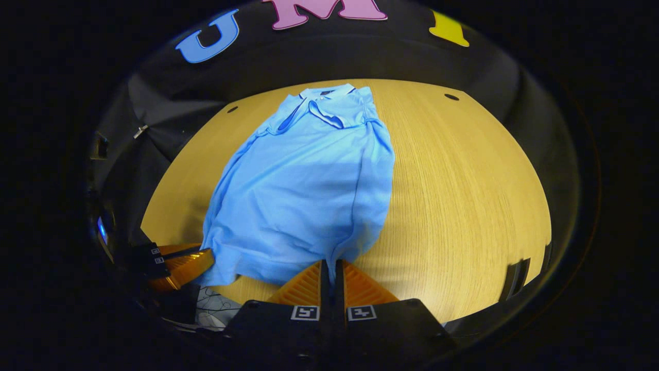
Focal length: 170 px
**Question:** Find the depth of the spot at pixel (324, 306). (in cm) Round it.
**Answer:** 7 cm

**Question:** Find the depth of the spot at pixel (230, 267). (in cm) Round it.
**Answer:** 16 cm

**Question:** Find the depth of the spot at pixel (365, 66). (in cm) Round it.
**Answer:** 44 cm

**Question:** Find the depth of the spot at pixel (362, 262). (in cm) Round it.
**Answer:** 16 cm

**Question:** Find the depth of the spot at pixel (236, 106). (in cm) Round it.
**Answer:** 57 cm

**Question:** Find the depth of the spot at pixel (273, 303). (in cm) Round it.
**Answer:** 7 cm

